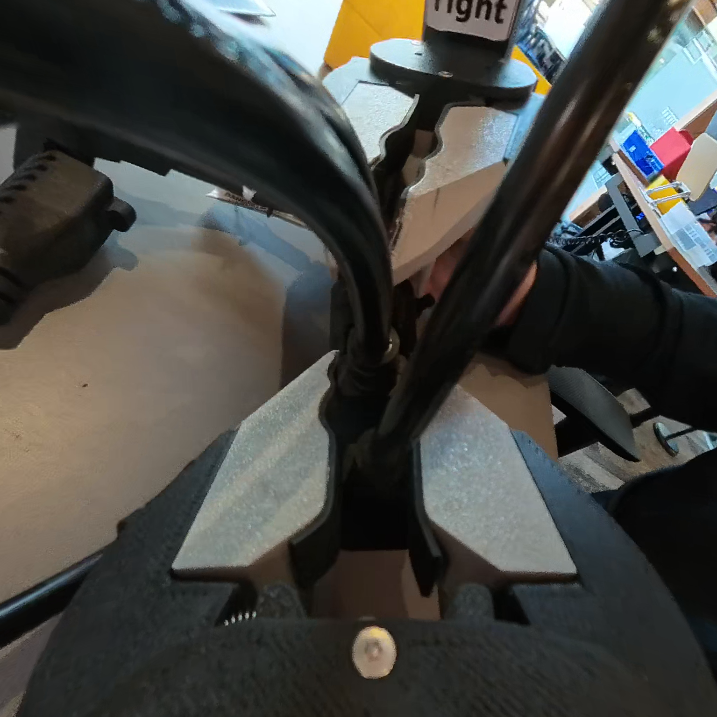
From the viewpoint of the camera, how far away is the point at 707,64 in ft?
13.044

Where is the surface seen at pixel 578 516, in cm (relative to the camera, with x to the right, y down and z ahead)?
(4.3, 3.1, 6.8)

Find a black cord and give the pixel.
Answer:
[230, 102]

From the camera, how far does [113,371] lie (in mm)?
143

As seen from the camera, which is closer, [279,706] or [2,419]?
[279,706]

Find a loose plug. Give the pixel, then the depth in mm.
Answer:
[33,228], 131 mm

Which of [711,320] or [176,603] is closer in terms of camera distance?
[176,603]

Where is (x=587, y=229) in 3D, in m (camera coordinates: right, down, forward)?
(1.744, -0.960, 2.852)

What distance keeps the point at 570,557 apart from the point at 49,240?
6.72 inches

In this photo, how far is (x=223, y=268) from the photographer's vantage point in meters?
0.196

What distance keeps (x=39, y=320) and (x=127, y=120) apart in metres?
0.132

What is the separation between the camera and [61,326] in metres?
0.142

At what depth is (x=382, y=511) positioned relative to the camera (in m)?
0.098

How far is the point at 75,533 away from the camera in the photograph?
11.2cm

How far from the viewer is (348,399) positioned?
0.348ft

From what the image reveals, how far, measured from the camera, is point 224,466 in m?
0.083

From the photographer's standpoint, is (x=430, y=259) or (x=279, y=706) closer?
(x=279, y=706)

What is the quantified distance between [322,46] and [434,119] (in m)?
0.346

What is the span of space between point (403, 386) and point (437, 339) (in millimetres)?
14
